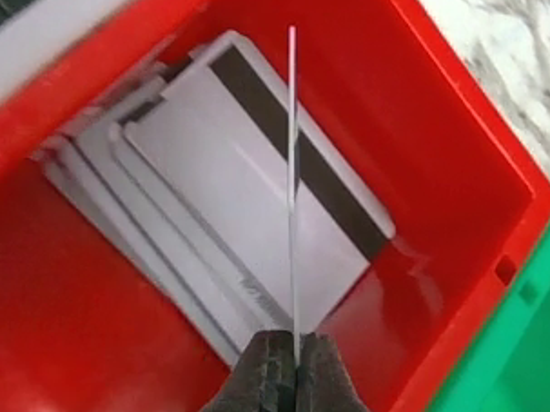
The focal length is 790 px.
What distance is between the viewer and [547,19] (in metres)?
0.361

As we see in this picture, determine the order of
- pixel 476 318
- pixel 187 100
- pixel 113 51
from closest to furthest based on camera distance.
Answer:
1. pixel 113 51
2. pixel 476 318
3. pixel 187 100

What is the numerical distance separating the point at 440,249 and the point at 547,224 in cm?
3.4

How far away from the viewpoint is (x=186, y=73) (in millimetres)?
248

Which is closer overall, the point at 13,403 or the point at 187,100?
the point at 13,403

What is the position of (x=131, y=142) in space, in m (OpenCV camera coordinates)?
(-0.042, -0.019, 0.240)

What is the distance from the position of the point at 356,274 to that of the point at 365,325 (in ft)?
0.107

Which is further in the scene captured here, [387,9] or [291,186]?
[291,186]

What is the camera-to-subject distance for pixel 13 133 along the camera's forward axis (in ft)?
0.517

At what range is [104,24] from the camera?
0.172 metres

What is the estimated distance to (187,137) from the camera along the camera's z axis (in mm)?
247

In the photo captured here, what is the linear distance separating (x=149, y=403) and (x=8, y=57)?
0.120 metres

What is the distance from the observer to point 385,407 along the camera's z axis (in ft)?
0.636

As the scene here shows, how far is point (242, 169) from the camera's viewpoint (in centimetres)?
25.3

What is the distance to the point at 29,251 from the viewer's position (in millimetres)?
230

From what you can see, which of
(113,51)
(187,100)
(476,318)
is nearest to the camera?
(113,51)

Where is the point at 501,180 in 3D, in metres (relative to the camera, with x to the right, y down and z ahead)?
(0.067, -0.007, 0.229)

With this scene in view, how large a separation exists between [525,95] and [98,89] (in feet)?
0.764

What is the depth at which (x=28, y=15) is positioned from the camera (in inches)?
6.47

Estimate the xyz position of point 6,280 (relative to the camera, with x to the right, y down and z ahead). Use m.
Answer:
(-0.075, 0.021, 0.226)

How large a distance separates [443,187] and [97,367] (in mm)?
120

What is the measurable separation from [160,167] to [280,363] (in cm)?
13.0

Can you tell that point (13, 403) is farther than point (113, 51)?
Yes
